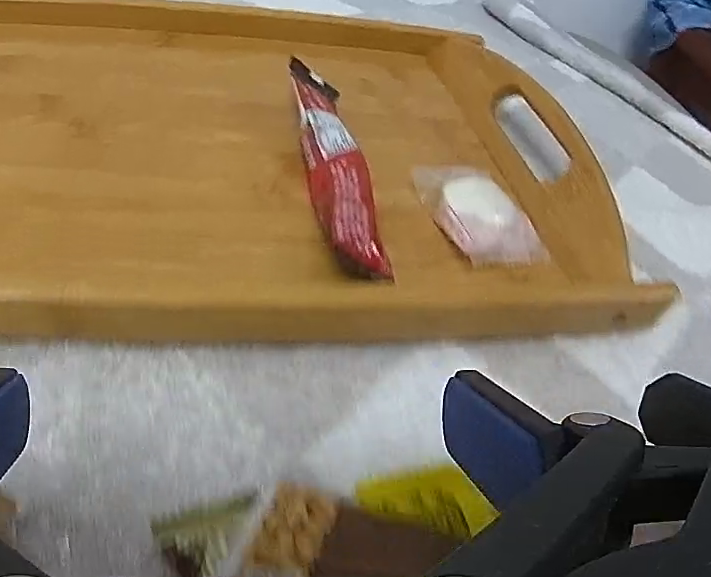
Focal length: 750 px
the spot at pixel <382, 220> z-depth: 13.1 in
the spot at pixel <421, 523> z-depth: 8.8 in
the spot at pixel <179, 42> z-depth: 16.3 in
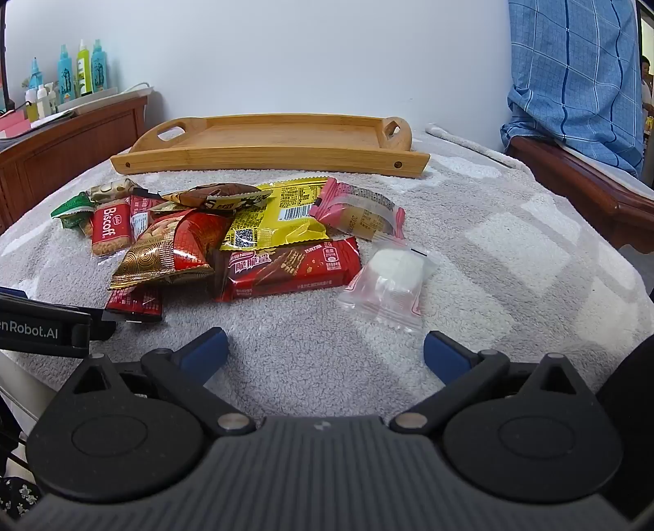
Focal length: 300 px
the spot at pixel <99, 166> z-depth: 16.7 in
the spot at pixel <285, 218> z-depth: 7.9 in
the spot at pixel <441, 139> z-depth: 21.6 in
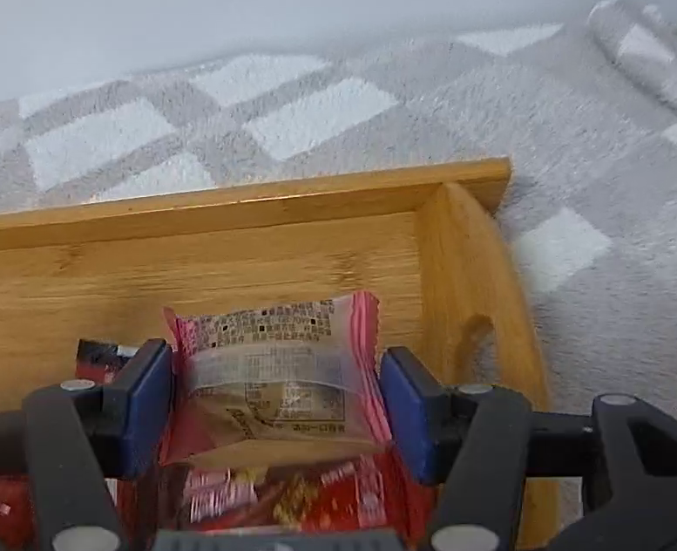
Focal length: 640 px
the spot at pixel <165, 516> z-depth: 7.6 in
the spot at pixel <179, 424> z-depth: 5.3 in
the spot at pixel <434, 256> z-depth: 10.0 in
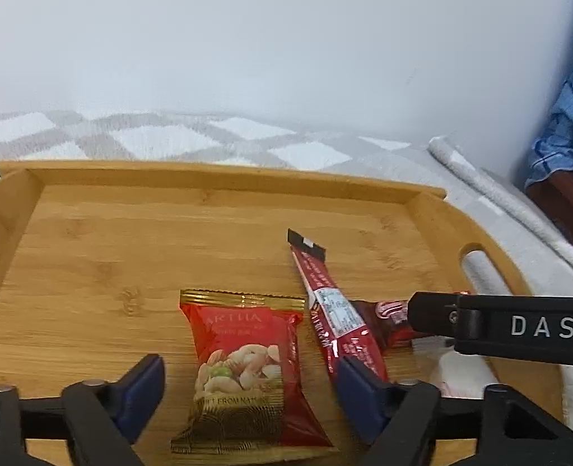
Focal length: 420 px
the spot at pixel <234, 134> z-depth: 17.9 in
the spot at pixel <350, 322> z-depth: 8.4 in
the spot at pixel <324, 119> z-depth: 21.7 in
